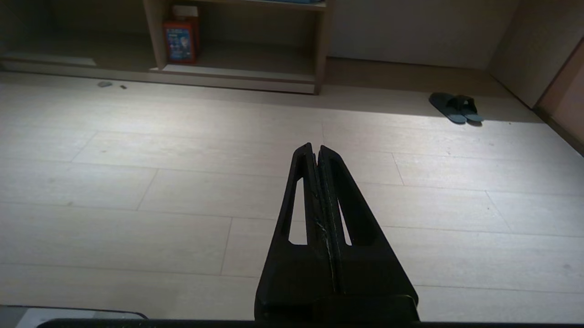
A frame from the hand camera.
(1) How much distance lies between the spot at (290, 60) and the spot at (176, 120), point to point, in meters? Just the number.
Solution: 0.750
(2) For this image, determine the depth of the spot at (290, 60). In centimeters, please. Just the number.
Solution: 168.0
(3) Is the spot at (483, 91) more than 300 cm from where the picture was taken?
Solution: nope
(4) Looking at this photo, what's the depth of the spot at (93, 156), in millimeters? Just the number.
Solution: 1073
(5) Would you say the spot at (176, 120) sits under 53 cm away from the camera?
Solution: nope
